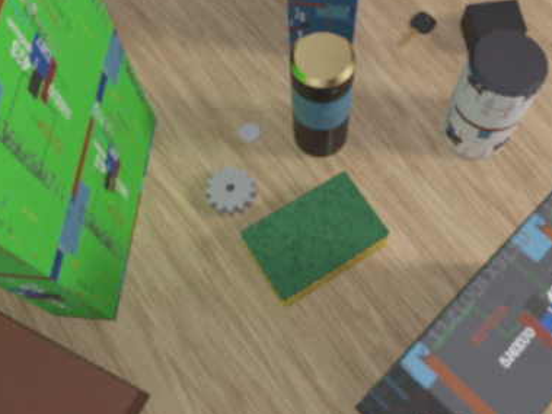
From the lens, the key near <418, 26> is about 0.647m away.
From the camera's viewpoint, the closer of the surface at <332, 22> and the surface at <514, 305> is the surface at <514, 305>.
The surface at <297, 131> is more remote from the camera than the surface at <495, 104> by 0.075m.
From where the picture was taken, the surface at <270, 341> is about 0.537m away.
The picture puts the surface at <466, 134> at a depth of 0.553m.
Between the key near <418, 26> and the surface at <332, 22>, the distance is 0.121m.
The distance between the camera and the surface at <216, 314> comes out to 0.549m.
